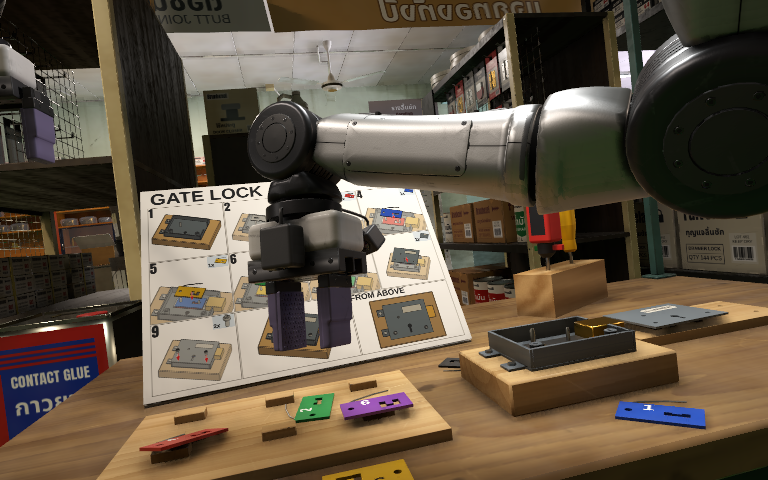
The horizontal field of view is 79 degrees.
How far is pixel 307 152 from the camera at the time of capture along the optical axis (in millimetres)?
400

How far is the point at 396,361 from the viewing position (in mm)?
607

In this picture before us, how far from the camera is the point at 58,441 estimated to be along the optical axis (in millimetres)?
465

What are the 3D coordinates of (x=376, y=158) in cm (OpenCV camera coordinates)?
(-0.6, -6.6, 37.8)

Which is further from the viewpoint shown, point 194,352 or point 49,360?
point 49,360

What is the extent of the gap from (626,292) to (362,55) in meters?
5.281

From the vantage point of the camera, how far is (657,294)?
837 millimetres

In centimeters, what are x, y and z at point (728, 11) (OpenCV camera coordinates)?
(17.1, -11.3, 23.2)

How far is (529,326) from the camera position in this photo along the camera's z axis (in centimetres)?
51.1

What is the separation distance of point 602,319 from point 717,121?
0.982 ft

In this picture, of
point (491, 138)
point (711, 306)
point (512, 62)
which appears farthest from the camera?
point (512, 62)

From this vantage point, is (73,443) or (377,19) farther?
(377,19)

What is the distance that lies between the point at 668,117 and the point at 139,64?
5.122 ft

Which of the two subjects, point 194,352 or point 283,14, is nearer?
point 194,352

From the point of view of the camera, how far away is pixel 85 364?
3.000ft

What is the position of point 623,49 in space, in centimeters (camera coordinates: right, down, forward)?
(128.2, -102.0, 250.4)

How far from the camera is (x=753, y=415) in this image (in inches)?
13.95

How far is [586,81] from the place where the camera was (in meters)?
2.192

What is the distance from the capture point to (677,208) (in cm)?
27.8

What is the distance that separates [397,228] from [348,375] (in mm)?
250

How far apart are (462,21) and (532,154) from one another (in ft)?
8.951

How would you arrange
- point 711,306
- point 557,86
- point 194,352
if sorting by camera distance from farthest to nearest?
point 557,86 > point 711,306 > point 194,352

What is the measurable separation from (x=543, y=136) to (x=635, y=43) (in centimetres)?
88.6
